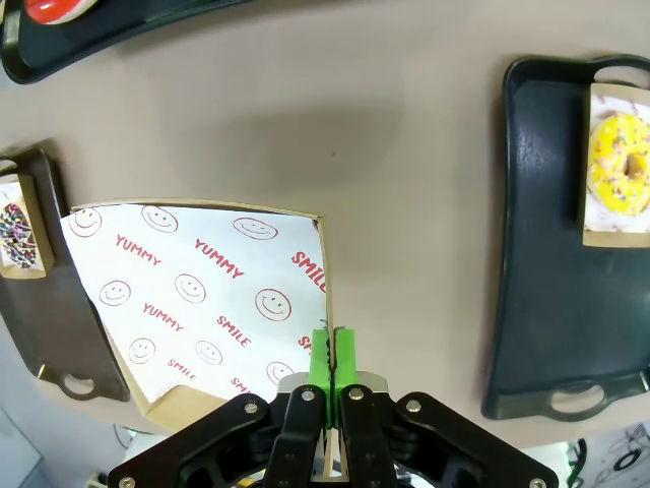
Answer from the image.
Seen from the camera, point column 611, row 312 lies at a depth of 0.328m.
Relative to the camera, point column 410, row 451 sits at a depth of 0.092m.
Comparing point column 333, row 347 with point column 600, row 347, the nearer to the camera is point column 333, row 347.
